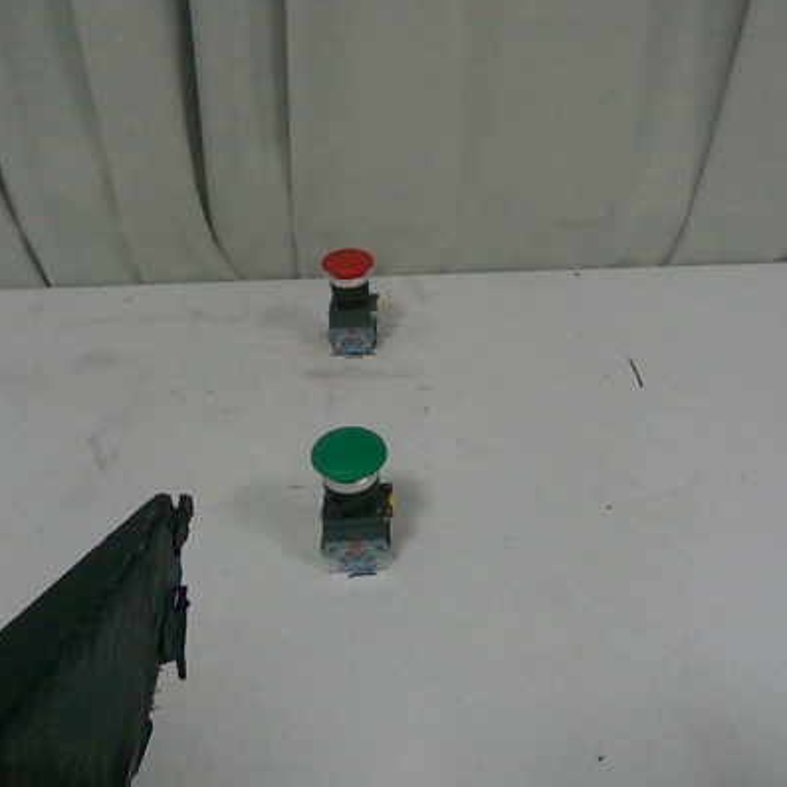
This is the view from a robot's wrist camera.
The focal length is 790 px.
From the end effector fingertips to the green button seen at (349,454) it is 30.3 centimetres.
